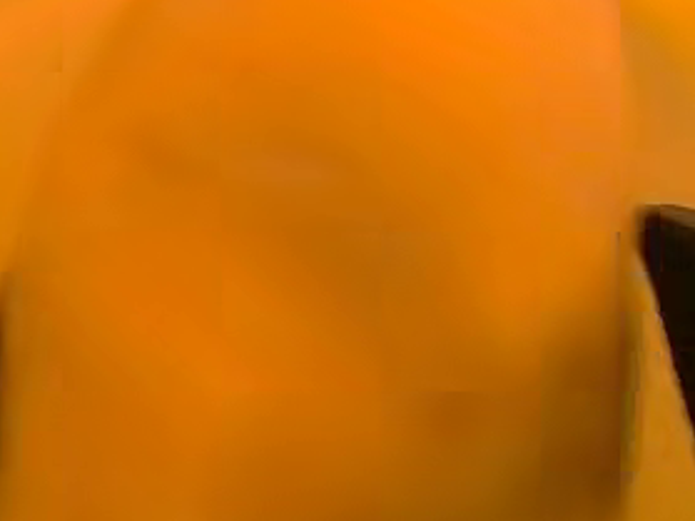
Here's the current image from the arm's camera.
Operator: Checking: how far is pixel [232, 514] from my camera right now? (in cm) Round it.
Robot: 8
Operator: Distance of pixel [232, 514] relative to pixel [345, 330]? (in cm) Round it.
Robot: 2
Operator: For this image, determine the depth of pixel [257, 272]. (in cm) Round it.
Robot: 8
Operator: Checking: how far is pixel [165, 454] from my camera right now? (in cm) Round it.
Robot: 8
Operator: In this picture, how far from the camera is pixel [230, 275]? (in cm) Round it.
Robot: 8
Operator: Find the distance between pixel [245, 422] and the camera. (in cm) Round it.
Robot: 8
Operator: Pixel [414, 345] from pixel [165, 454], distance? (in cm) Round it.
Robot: 2
